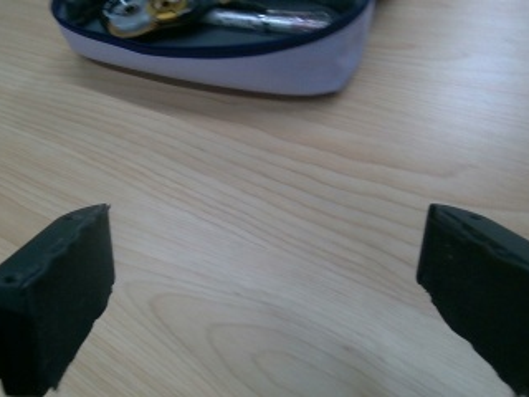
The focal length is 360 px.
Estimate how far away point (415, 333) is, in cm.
13.7
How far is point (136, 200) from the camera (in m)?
0.194
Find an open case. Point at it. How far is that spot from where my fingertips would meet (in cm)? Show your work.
Where the fingertips would meet: pixel (264, 219), depth ≈ 11.2 cm
Open case: pixel (232, 66), depth ≈ 20.7 cm
Ahead = object depth - fingertip depth = 20.7 - 11.2 = 9.5 cm
Right of the fingertips ≈ -1.1 cm
Down from the fingertips ≈ -8.2 cm
Total distance = √(ahead² + right² + down²) = √(9.5² + (-1.1)² + (-8.2)²) = 12.6 cm
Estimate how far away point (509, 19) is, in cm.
24.6
